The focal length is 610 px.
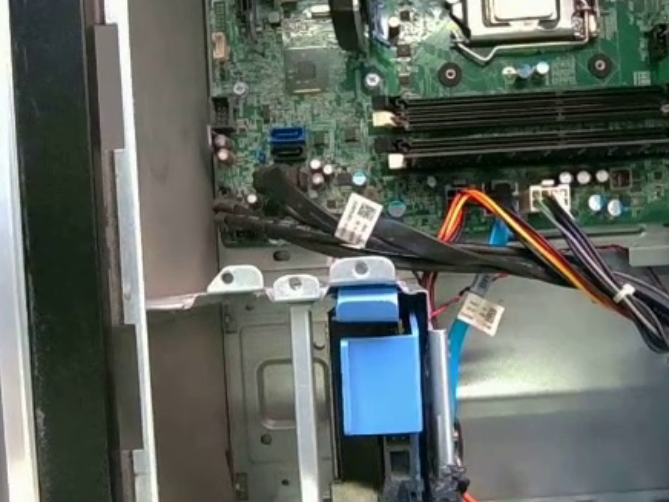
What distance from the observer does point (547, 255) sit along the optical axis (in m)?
0.245

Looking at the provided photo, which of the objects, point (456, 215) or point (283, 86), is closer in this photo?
point (456, 215)

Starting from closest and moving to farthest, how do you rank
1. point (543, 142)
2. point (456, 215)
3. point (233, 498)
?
point (456, 215) < point (543, 142) < point (233, 498)

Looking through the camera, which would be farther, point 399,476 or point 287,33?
point 287,33

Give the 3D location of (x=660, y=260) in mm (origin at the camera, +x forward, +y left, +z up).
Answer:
(296, -167, -5)

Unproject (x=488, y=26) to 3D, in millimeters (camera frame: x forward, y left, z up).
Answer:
(297, -76, 111)

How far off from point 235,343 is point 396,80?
0.517ft

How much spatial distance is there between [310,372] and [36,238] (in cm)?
7.6

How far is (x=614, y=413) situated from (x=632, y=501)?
0.046 metres

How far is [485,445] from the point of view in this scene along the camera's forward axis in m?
0.312

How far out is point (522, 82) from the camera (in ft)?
0.976

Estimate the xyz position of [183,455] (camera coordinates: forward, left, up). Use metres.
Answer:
(0.238, 0.058, -0.079)

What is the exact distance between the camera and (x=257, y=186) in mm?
274

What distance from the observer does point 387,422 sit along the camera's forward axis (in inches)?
6.29

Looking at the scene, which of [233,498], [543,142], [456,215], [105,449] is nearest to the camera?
[105,449]

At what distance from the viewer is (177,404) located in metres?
0.239

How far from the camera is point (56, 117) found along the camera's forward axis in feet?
0.502

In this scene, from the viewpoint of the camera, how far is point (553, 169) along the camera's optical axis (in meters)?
0.290

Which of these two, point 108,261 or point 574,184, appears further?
point 574,184

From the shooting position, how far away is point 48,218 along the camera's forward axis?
0.501 feet

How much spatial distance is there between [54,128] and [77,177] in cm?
1.3

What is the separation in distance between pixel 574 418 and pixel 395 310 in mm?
200
